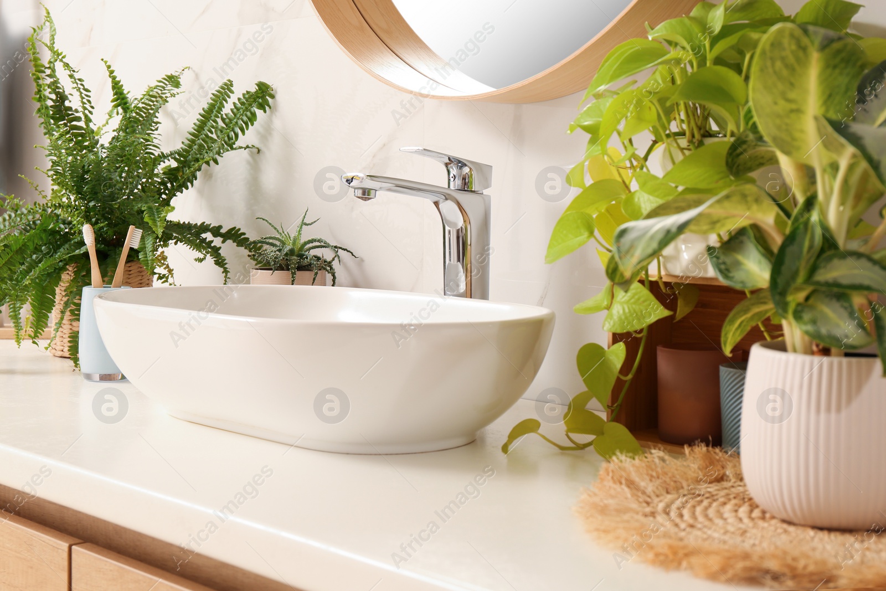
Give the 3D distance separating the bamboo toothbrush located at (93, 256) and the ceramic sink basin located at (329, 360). 0.46 metres or so.
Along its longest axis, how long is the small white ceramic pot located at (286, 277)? Roughly 0.09 metres.
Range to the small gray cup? 0.99 metres, roughly.
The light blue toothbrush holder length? around 0.11 metres
